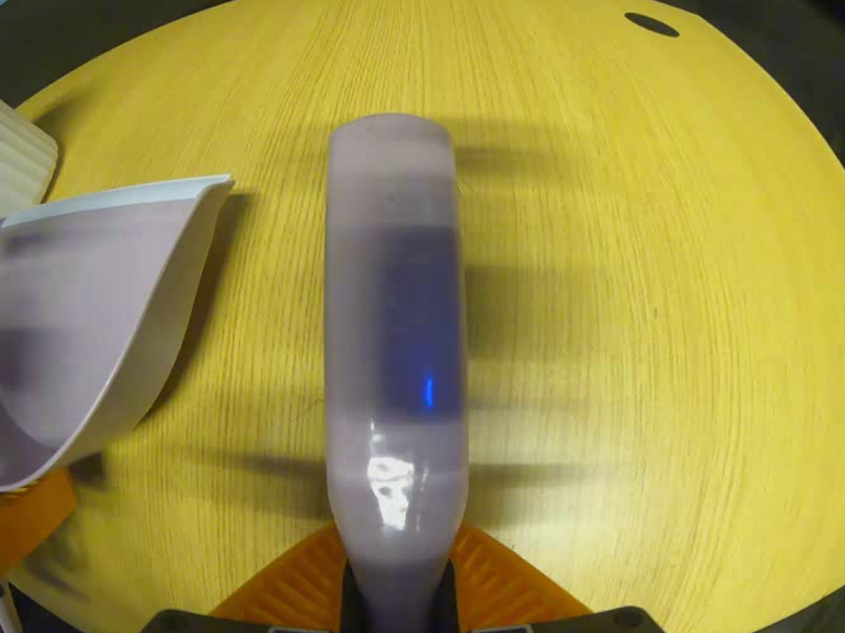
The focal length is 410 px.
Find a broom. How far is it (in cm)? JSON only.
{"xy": [393, 315], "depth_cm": 8.8}
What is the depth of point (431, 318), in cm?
8.9
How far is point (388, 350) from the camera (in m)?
0.09
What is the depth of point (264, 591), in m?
0.09
